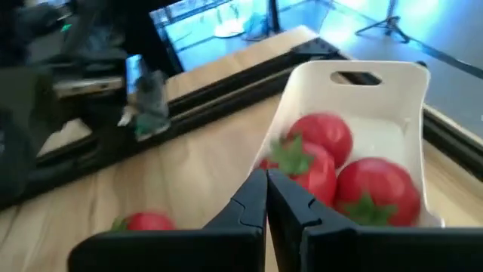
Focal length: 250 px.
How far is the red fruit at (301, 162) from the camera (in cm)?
20.5
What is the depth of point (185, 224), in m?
0.28
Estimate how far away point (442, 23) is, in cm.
189.0
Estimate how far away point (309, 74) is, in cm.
30.6
